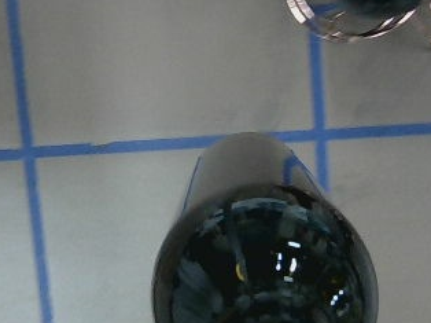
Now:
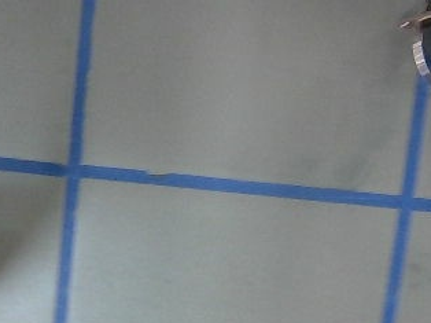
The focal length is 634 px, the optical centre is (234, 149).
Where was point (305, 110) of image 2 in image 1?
[218, 68]
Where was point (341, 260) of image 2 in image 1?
hidden
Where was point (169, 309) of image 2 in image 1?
[132, 260]
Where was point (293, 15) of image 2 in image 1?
out of view
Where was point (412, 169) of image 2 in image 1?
[319, 104]
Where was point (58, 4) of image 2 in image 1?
out of view
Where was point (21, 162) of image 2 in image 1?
out of view
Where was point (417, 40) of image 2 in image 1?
out of view
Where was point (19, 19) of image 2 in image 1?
out of view
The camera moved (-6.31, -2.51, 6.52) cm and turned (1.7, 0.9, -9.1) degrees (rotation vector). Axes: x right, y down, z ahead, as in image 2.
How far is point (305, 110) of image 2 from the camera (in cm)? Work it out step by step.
In image 1: (218, 68)
Lens distortion: small
Corrected for the turn = (218, 68) rotated by (-1.7, -0.9, 9.1) degrees = (220, 85)
Parallax in x = 220 - 305 = -85 px
Pixels from centre = 220 - 234 = -14 px
Depth = (focal length * move right - pixels from centre * move ahead) / parallax = (634 * (-6.31) - (-14) * 6.52) / (-85) = (-4000.54 - (-91.28)) / (-85) = -3909.26 / (-85) = 46.0 cm
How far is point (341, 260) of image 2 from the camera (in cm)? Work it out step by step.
In image 1: hidden, so can't triangulate
Depth ≈ 46.9 cm
